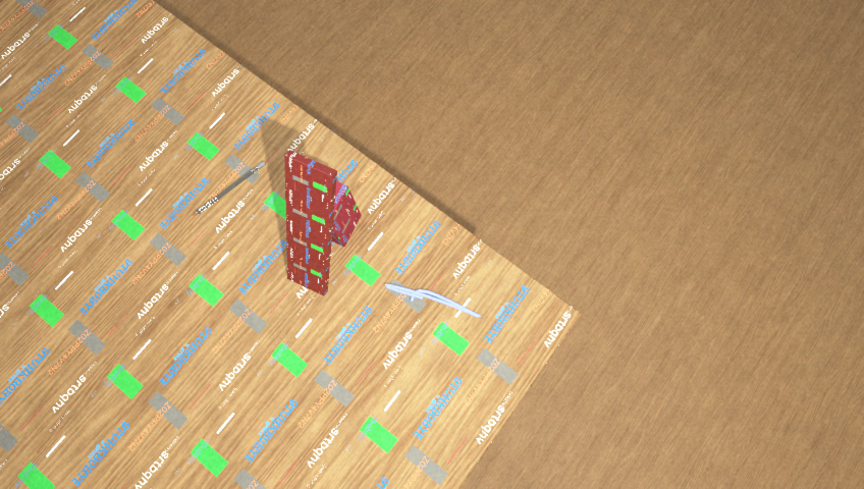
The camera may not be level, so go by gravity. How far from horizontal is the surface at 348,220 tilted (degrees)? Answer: 90
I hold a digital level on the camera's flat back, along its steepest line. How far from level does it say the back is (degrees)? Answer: 14
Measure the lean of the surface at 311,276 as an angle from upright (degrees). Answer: 29
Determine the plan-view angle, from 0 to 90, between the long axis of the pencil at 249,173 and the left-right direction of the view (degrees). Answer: 41
